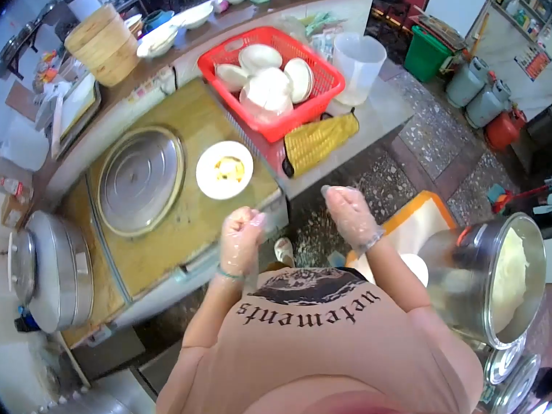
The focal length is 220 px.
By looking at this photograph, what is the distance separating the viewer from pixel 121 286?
2.073 ft

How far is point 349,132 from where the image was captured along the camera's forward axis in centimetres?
76.7

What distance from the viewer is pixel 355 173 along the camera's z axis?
4.908 ft

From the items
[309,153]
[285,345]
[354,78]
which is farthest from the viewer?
[309,153]

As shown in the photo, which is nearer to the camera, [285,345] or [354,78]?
[285,345]

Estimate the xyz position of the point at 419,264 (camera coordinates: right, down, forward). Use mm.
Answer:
(461, 186, 594)

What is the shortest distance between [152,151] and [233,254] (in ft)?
1.95

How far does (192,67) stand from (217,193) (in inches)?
24.80

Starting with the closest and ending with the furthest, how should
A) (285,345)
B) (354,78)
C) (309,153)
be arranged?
1. (285,345)
2. (354,78)
3. (309,153)

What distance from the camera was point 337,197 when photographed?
0.34m

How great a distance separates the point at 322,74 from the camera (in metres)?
0.72

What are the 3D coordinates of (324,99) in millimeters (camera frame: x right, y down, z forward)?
(167, -381, 715)

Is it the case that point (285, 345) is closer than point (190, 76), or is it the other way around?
point (285, 345)

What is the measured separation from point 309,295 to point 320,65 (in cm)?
77.0

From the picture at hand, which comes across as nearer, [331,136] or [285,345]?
[285,345]

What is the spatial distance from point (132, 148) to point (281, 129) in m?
0.57

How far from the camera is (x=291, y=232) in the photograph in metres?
1.47

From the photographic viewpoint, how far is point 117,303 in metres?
0.61

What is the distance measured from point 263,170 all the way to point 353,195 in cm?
38.8

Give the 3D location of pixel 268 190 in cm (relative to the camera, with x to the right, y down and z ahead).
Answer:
(-2.3, -5.1, 67.2)

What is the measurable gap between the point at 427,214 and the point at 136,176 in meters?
1.16

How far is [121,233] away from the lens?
0.66 metres

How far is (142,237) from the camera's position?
658 millimetres
